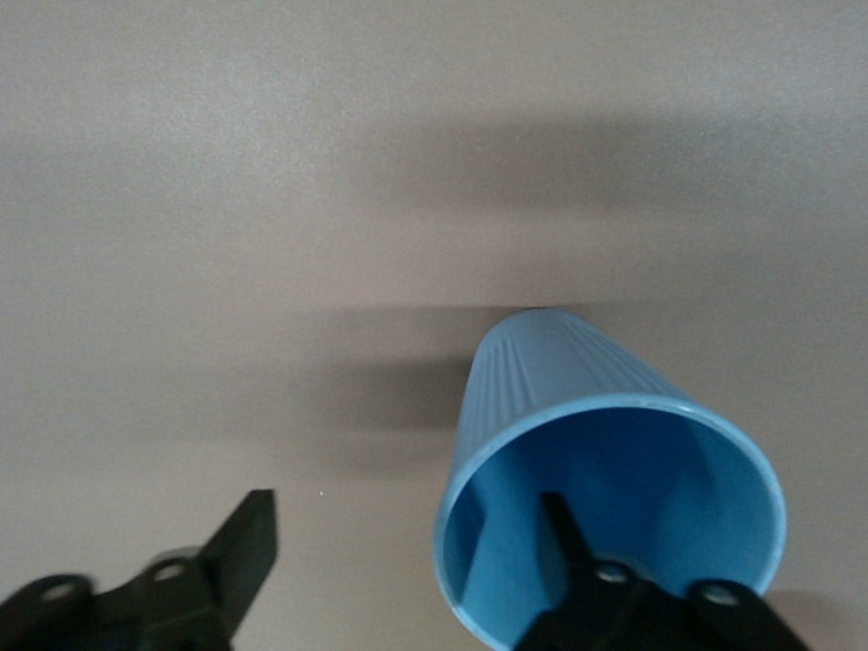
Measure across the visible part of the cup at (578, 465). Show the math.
Physical size ≈ 6.5 cm
Opposite edges: (443, 496), (740, 429)
Size in pixels = √((740 - 443)² + (496 - 429)²) = 304 px
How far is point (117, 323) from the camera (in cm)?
21.1
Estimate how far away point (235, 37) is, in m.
0.178
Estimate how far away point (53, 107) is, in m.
0.185
